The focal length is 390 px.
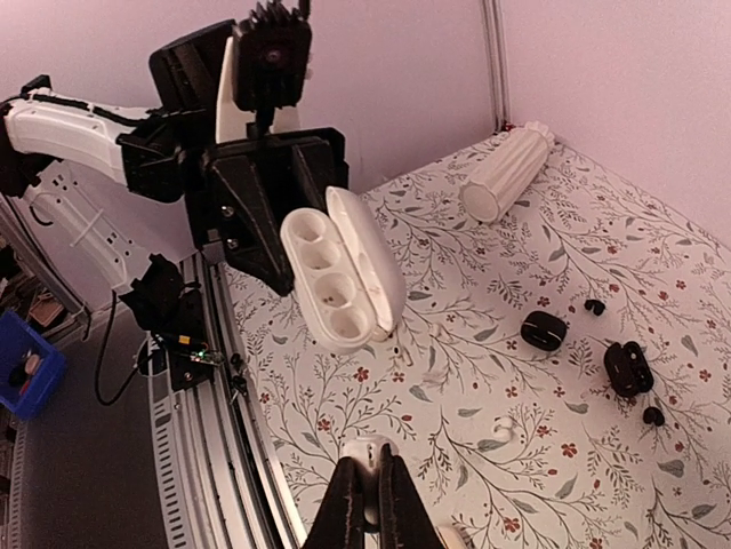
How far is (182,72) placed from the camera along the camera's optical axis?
0.225 metres

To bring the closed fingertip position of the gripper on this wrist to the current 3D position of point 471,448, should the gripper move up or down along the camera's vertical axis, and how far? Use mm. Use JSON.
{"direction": "down", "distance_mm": 130}

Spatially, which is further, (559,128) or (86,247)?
(559,128)

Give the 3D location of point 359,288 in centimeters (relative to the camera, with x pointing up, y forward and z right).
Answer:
(-0.7, 15.5, -0.3)

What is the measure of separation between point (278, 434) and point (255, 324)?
0.187m

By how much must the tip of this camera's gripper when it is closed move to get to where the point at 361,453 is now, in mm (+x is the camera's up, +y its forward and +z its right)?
(7, -2, -3)

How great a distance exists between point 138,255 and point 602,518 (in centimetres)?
61.2

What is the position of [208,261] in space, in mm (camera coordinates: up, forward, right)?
(21, 707, -304)

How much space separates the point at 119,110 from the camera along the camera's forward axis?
0.967 ft

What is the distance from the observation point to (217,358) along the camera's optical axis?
0.515 metres

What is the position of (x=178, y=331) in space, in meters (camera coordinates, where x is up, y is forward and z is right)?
(-0.086, 0.524, -0.277)

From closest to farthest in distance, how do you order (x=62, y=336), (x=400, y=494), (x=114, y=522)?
(x=400, y=494), (x=114, y=522), (x=62, y=336)

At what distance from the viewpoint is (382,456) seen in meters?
0.090

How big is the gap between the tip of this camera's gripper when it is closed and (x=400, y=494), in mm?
22

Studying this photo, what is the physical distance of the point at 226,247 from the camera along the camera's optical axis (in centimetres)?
21.3

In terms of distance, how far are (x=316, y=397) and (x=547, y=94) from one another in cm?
69.7

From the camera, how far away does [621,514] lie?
0.882ft

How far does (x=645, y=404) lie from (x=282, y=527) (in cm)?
41.4

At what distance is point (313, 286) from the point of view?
154 mm

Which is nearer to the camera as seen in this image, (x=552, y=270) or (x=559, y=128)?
(x=552, y=270)

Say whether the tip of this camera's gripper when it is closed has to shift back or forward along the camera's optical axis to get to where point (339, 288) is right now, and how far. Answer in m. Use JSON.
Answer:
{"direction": "forward", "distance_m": 0.064}

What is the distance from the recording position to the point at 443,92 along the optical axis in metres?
0.754

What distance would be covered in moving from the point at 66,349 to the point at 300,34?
80.2cm

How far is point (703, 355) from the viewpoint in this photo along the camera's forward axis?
344 mm

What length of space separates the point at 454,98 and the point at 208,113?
66.0 cm

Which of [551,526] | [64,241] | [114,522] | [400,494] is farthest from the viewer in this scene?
[64,241]

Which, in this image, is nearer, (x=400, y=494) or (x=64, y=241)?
(x=400, y=494)
